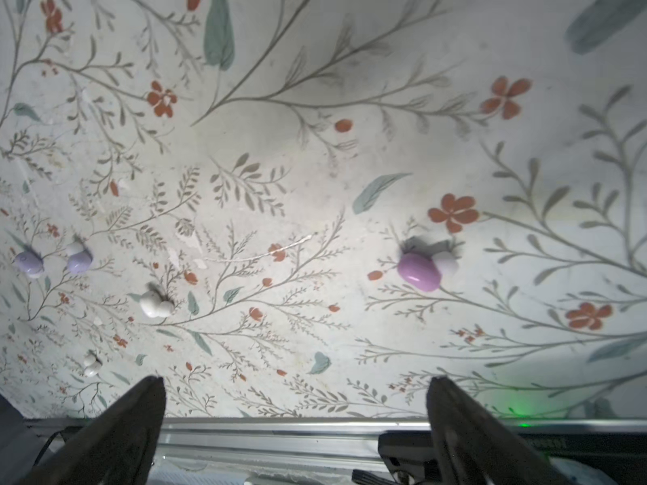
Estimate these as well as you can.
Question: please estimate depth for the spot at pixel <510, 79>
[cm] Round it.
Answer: Approximately 11 centimeters

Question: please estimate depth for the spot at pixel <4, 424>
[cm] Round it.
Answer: Approximately 53 centimeters

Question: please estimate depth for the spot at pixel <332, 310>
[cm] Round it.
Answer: Approximately 18 centimeters

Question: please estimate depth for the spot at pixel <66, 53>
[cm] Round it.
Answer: Approximately 14 centimeters

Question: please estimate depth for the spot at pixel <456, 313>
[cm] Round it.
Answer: Approximately 16 centimeters

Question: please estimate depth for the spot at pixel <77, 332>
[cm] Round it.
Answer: Approximately 29 centimeters

